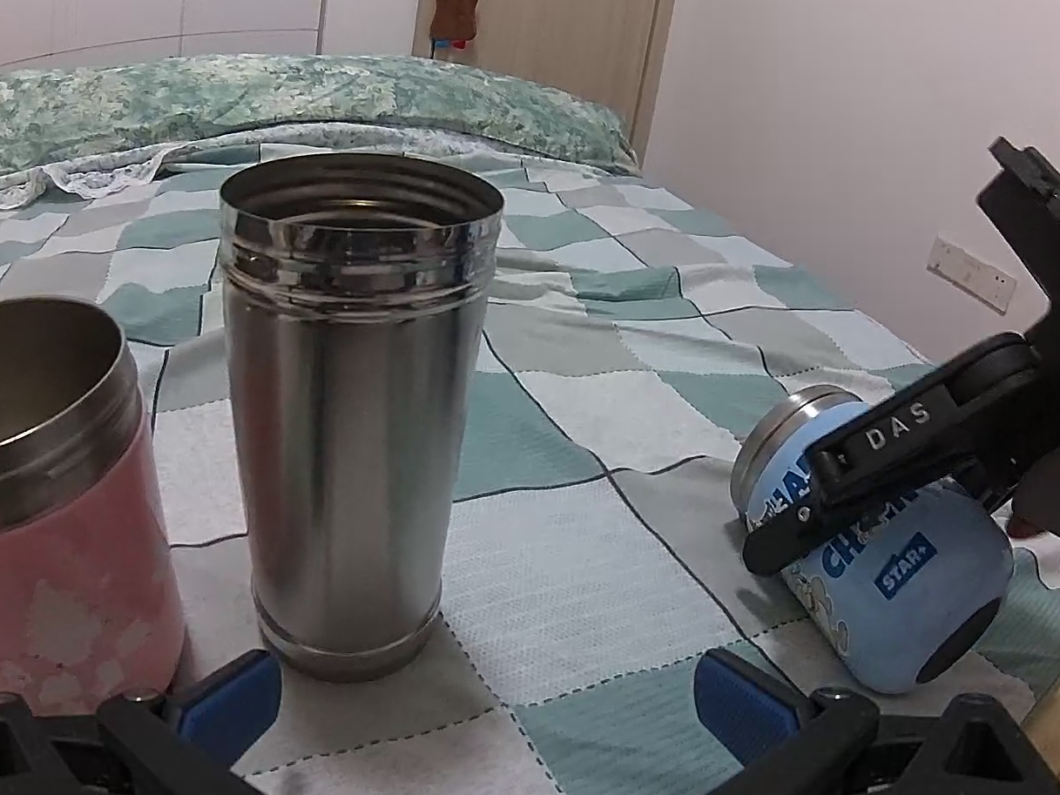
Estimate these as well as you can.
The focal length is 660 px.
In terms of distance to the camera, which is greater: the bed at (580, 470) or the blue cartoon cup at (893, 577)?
It would be the bed.

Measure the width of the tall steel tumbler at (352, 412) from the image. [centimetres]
Roughly 5.8 cm.

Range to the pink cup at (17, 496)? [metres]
About 0.105 m from the camera.

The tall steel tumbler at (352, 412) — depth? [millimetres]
139 mm.

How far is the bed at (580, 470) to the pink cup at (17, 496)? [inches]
approx 9.5 in

